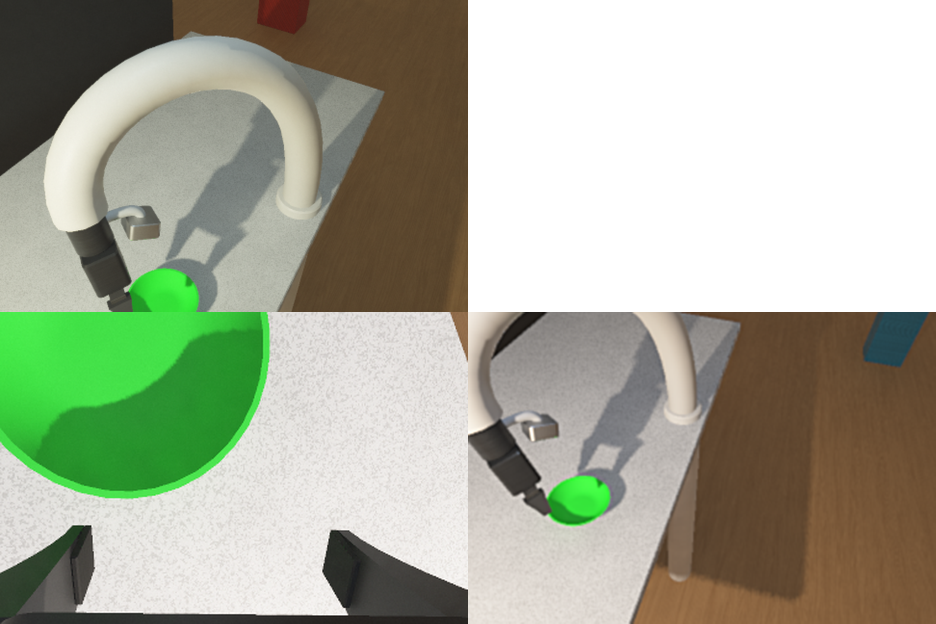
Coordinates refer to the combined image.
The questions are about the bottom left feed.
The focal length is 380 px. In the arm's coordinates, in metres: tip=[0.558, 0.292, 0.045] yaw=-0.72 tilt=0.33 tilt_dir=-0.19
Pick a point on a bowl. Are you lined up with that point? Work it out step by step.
Bowl: at (112, 363)
Going straight down, the gripper lands at: (150, 488)
Gap right in the picture ≈ -0.017 m
Gap up in the picture ≈ 0.056 m
Picture right, in the arm's axes = (cos(yaw), sin(yaw)) = (cos(-0.72), sin(-0.72)) = (0.752, -0.659)
Picture up, in the arm's axes = (-sin(yaw), cos(yaw)) = (0.659, 0.752)
Move = gap right × picture right + gap up × picture up = -0.017 × (0.752, -0.659) + 0.056 × (0.659, 0.752) = (0.024, 0.053) m
Target = tip + move = (0.558, 0.292) + (0.024, 0.053) = (0.582, 0.345) m
Length of the move = √(0.024² + 0.053²) = 0.058 m
Lined up (within 0.02 m)? 0.058 ≥ 0.02, so no
